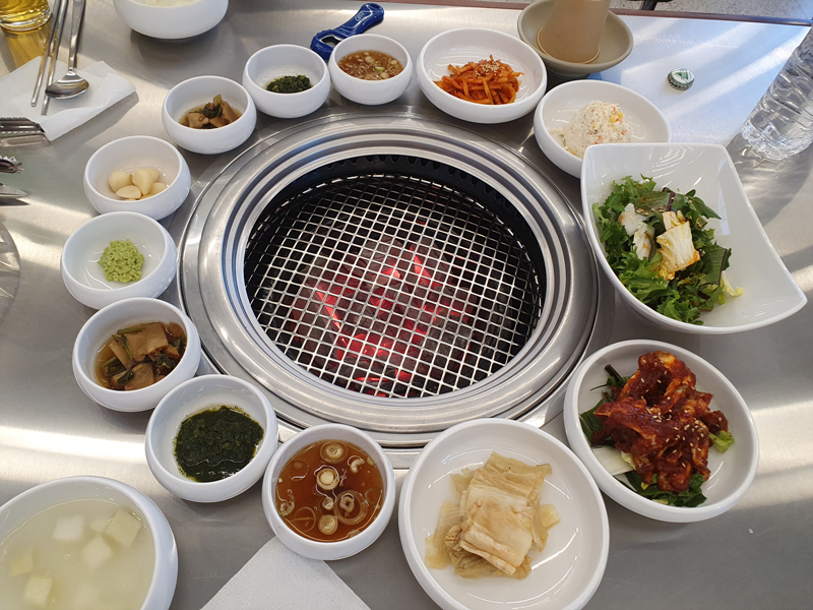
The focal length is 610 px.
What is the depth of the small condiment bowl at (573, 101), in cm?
63.3
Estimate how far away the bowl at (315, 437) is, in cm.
41.4
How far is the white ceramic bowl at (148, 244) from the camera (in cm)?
50.1
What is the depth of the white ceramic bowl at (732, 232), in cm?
52.4
